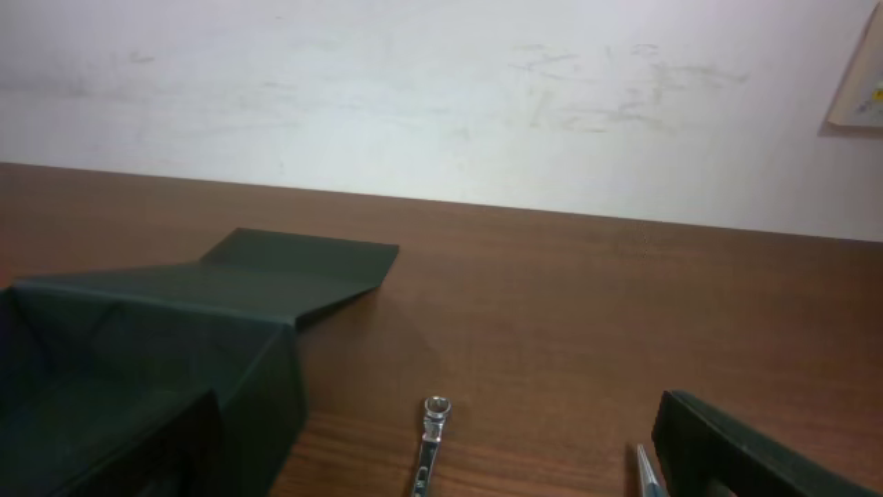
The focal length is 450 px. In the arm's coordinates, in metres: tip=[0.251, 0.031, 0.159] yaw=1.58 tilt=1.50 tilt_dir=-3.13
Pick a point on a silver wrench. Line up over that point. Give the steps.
Silver wrench: pixel (432, 435)
Where the gripper would land: below the picture
Error right in the picture ≈ -0.001 m
Error up in the picture ≈ 0.134 m
Picture right, in the arm's axes = (cos(yaw), sin(yaw)) = (cos(1.58), sin(1.58)) = (-0.009, 1.000)
Picture up, in the arm's axes = (-sin(yaw), cos(yaw)) = (-1.000, -0.009)
Move = error right * picture right + error up * picture up = -0.001 * (-0.009, 1.000) + 0.134 * (-1.000, -0.009) = (-0.134, -0.002) m
Goal = tip + move = (0.251, 0.031) + (-0.134, -0.002) = (0.117, 0.029) m
Distance to move = sqrt((-0.134)^2 + (-0.002)^2) = 0.134 m
Lined up to begin with (within 0.02 m)? 0.134 >= 0.02, so no
